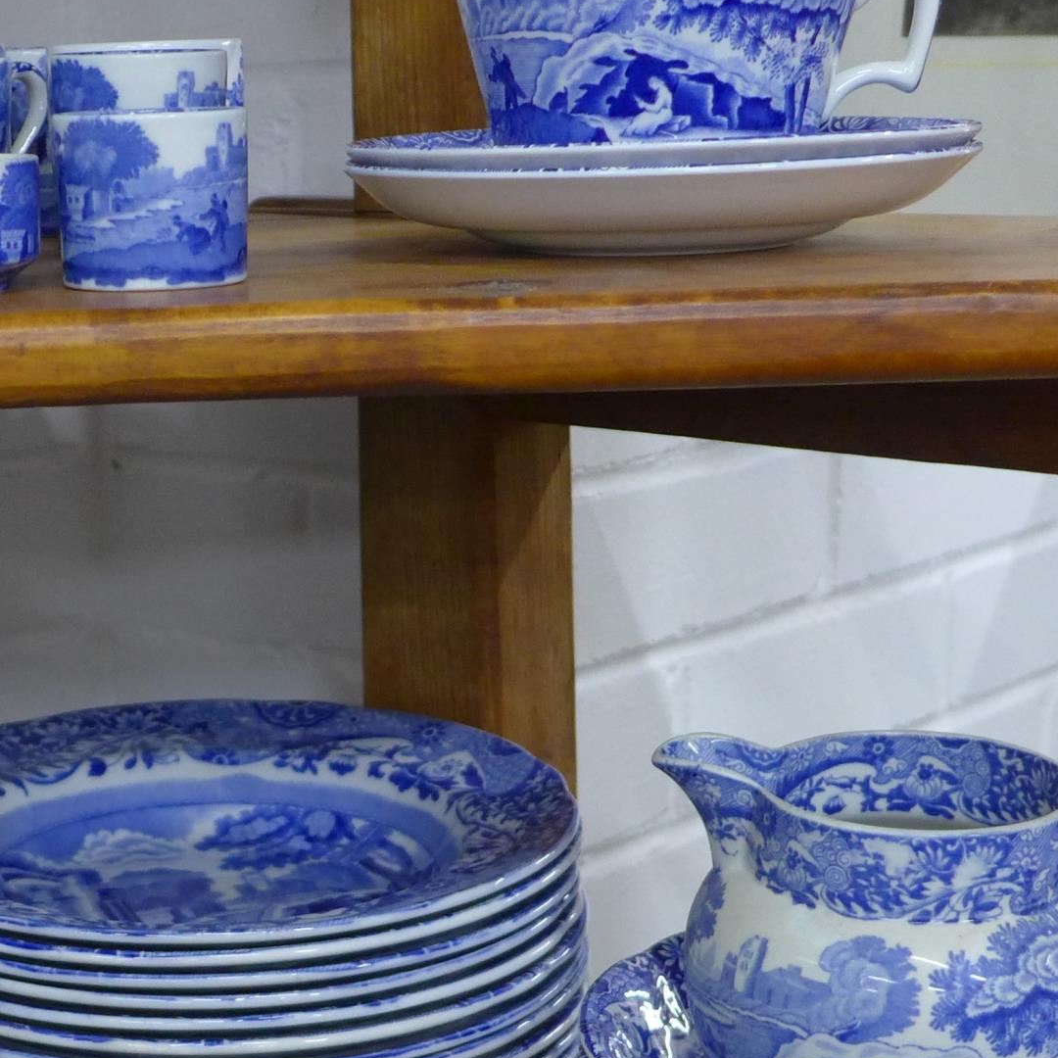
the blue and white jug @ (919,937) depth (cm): 111.5
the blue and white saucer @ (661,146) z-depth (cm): 106.4
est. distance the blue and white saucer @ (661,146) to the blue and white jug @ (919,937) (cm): 25.5
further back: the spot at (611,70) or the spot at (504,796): spot at (504,796)
